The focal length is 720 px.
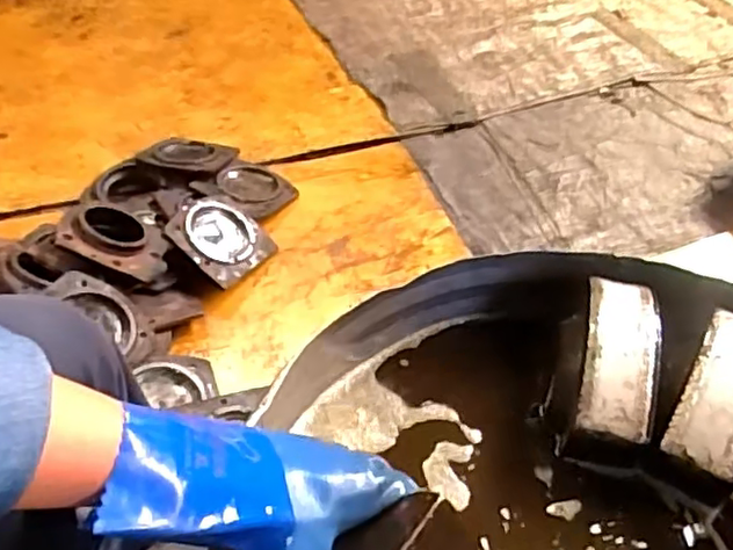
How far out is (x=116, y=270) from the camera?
102.1cm

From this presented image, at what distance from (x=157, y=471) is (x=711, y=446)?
414mm

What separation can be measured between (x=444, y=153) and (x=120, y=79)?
0.791 meters

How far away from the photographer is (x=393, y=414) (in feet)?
2.098

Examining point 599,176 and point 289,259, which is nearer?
point 289,259

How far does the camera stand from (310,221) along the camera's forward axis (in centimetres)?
128.5

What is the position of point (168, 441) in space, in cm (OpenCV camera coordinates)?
(-11.4, 9.6, 41.7)

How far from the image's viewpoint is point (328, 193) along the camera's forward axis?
1345 mm

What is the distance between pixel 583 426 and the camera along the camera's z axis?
57.2 cm

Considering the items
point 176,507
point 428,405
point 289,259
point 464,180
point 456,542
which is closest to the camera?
point 176,507

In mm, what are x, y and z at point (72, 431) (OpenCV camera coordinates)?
(-156, 83, 387)

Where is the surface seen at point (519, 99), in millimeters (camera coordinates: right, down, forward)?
(334, -384, 1569)

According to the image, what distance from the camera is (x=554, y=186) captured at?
1364mm

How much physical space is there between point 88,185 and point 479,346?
2.978ft

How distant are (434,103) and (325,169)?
1.066 ft

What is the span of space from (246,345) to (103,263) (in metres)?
0.233

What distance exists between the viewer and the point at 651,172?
1416 mm

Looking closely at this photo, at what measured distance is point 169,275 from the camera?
3.734ft

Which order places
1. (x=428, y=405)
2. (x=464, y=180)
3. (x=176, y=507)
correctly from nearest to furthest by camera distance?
1. (x=176, y=507)
2. (x=428, y=405)
3. (x=464, y=180)

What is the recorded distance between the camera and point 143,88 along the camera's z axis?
162.4cm

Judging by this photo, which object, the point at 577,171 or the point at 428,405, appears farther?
the point at 577,171

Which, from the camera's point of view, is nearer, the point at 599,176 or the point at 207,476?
the point at 207,476

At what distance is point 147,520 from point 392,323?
32.0 centimetres
